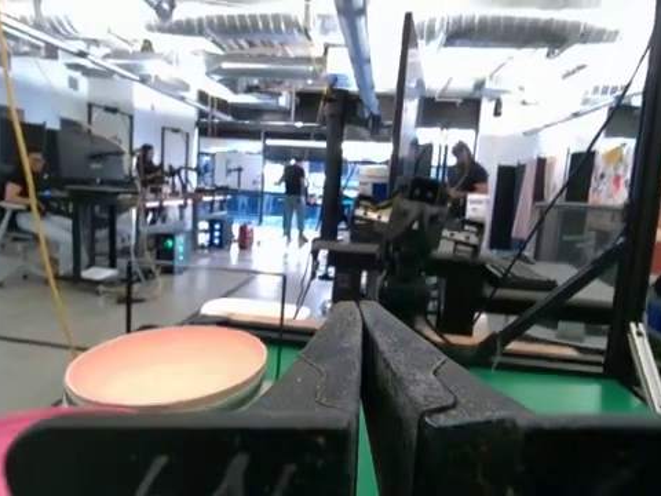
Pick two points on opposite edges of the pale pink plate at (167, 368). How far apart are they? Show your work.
Physical size ~ 19.4 cm
Edges: (68, 367), (266, 367)
Apparent size = 266 - 68 = 198 px
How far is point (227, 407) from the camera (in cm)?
39.0
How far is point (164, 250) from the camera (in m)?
5.04
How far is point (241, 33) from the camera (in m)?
4.50
